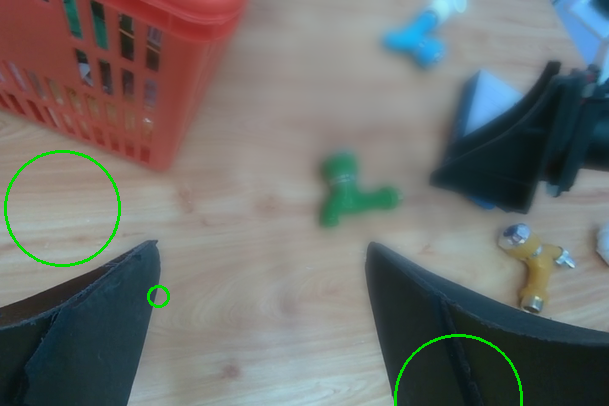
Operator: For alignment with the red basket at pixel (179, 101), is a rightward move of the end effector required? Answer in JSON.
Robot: {"estimate": false}
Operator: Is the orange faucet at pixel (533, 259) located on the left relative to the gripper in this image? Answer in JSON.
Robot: {"estimate": false}
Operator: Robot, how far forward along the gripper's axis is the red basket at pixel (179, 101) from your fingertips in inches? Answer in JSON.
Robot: {"estimate_in": 5.0}
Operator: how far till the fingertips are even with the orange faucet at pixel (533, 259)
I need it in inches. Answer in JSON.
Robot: {"estimate_in": 5.9}
